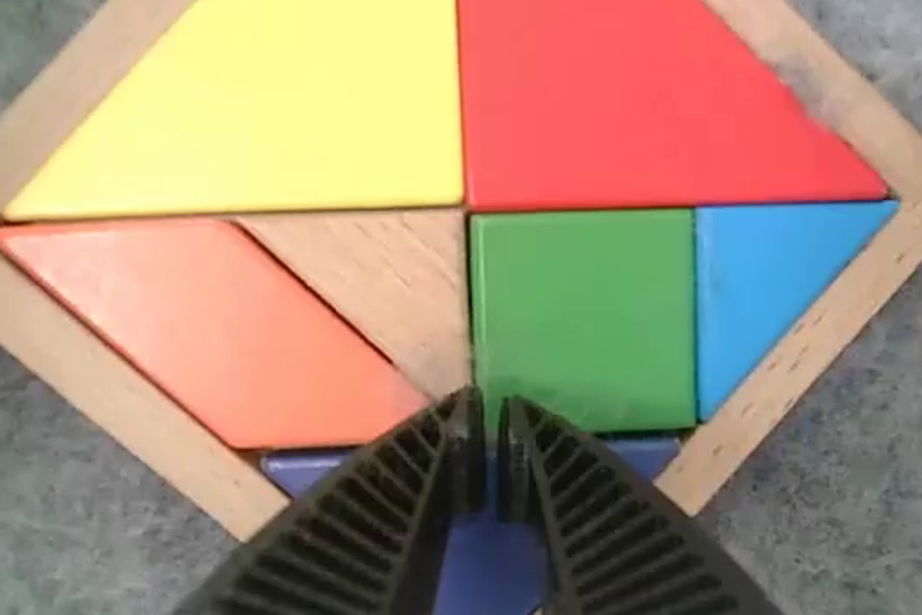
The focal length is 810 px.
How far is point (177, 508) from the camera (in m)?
0.140
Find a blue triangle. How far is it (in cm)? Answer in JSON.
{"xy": [769, 260], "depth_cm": 14.5}
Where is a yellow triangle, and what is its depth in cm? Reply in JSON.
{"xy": [299, 90], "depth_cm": 13.8}
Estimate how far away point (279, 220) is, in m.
0.138
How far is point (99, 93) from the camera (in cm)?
13.7
